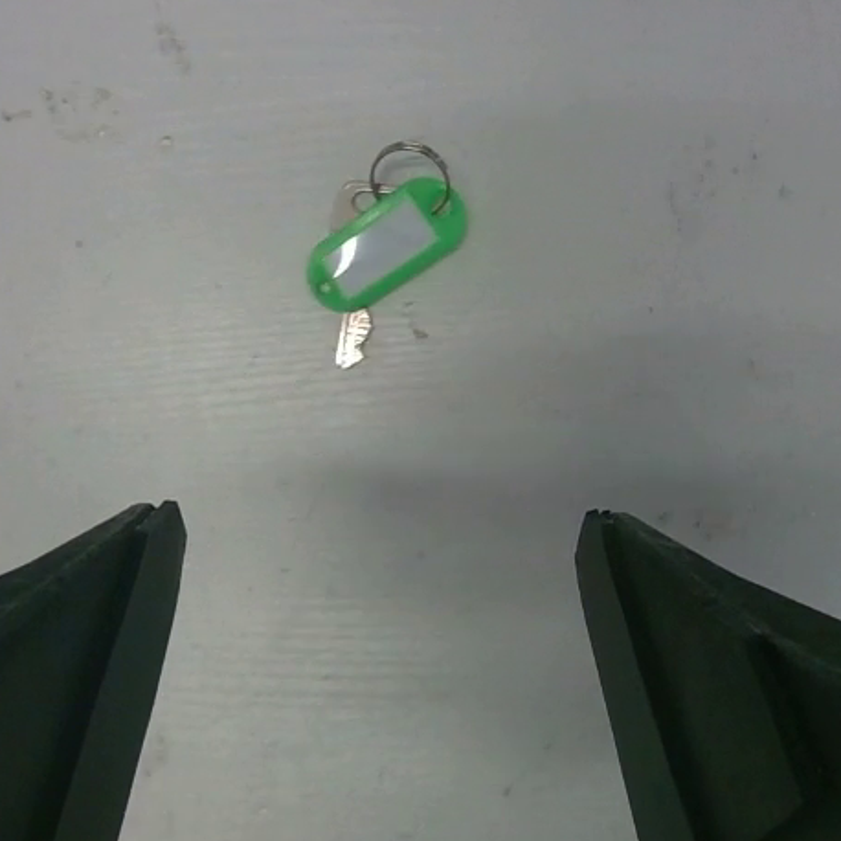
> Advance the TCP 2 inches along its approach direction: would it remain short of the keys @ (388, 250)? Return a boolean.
True
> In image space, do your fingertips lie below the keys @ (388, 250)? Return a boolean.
True
